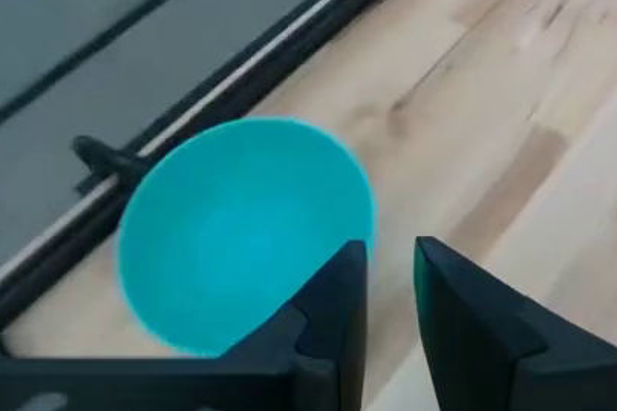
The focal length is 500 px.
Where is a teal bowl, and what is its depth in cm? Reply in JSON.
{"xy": [253, 200], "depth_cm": 33.7}
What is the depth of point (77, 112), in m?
1.666
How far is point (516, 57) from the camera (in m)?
0.424
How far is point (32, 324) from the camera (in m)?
0.348
